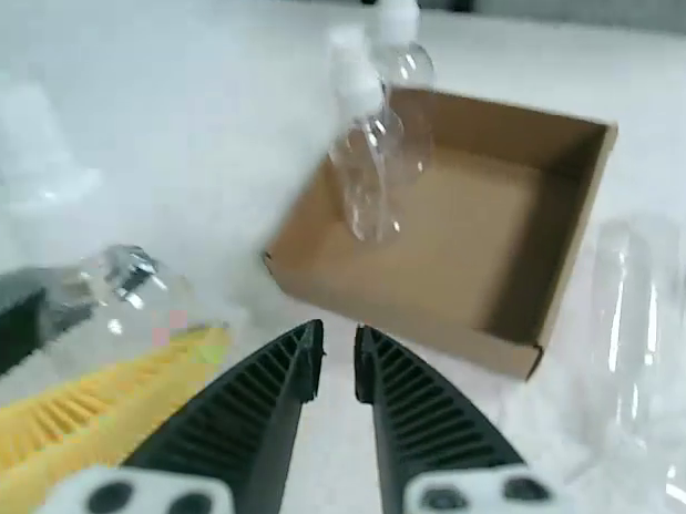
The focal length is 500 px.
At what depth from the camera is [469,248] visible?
1.215 ft

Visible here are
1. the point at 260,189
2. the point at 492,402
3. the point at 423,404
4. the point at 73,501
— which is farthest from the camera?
the point at 260,189

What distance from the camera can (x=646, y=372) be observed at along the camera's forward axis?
11.68 inches

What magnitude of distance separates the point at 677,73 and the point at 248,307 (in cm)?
44.0

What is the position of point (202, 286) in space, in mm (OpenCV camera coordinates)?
(-108, 23, 387)

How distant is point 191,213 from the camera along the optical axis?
426 mm

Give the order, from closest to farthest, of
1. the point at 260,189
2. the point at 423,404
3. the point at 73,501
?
the point at 73,501
the point at 423,404
the point at 260,189

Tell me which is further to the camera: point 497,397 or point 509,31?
point 509,31

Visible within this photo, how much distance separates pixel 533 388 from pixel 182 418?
26.2cm

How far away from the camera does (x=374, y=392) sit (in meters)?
0.12

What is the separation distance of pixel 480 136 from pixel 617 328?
18.1 centimetres

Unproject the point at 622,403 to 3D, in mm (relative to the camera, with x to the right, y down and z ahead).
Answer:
(162, 85, 288)

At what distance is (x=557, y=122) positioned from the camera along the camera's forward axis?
366mm

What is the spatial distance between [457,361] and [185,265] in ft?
0.73

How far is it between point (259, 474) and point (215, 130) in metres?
0.43

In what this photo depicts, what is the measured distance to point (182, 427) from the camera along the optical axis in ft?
0.30

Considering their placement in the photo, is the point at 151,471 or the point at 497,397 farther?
the point at 497,397

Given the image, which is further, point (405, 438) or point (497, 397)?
point (497, 397)

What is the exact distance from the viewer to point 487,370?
31.8cm

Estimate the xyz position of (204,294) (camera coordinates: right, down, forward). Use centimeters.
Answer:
(-10.5, 2.8, 38.3)

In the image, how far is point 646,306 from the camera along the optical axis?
0.32 m

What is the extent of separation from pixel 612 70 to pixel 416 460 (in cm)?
50.1

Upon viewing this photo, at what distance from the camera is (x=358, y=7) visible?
1.844ft
